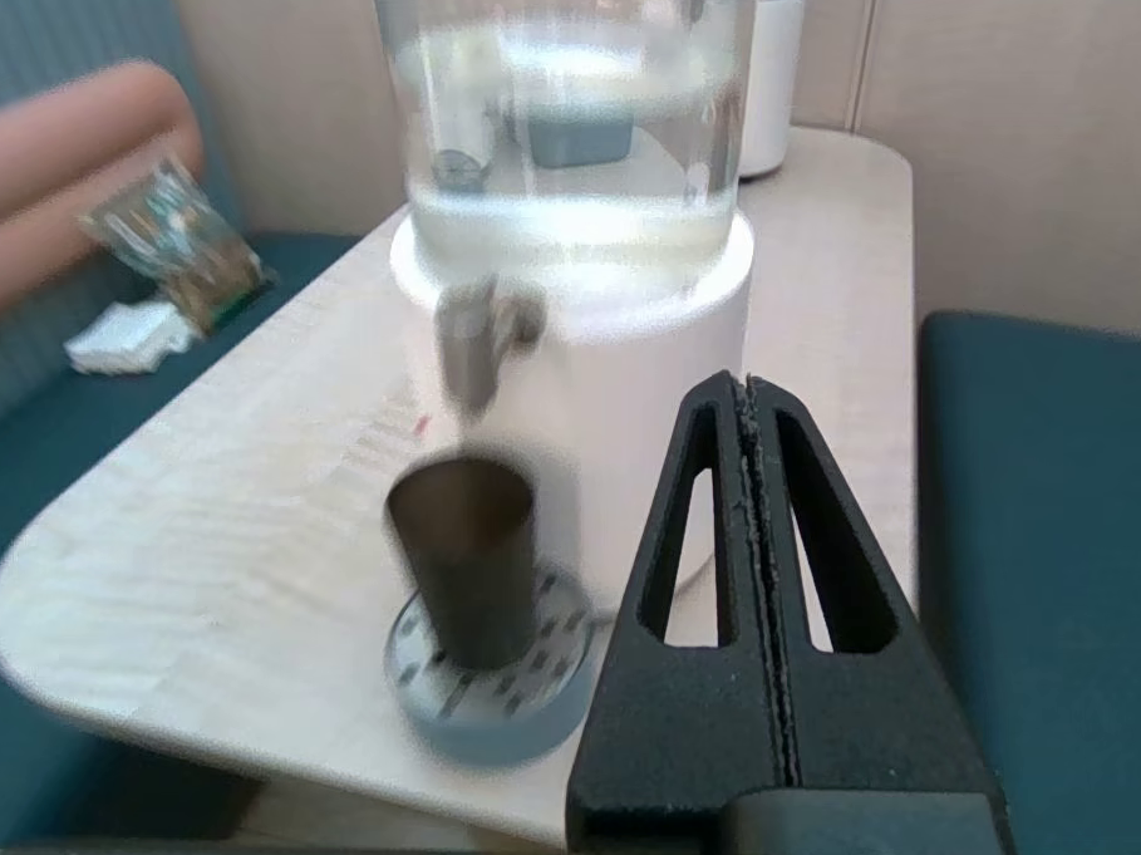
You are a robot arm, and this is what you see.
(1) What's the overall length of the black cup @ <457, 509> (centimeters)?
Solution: Probably 11.8cm.
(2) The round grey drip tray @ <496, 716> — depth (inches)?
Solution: It's 17.6in away.
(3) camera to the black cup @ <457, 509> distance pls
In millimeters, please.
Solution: 452mm from the camera.
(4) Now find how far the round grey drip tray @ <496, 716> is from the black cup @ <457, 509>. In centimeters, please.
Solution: About 11.7cm.
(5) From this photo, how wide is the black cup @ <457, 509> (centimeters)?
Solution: Close to 6.2cm.
